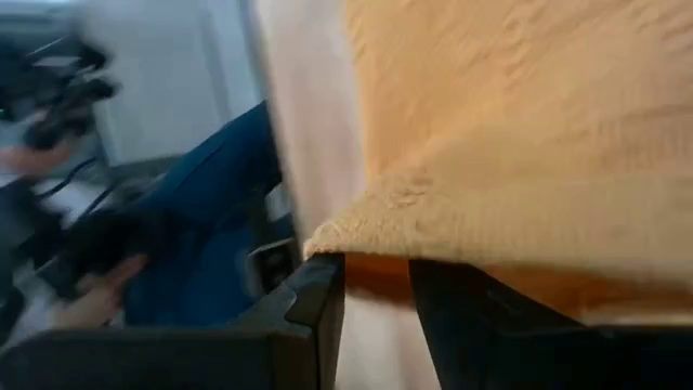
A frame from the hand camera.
- Is the distance from the camera to point (x=447, y=322) greater than the distance to point (x=327, y=160)?
- no
- Give me the depth of point (x=455, y=70).
- 14.2 centimetres
- Of point (x=330, y=312) and point (x=421, y=315), which has the smaller depth?
- point (x=330, y=312)
- Any idea how far point (x=455, y=70) is from point (x=327, y=160)?
- 13.4 centimetres
- Would point (x=559, y=25) be more than 18 centimetres from the camera in this shot?
- no
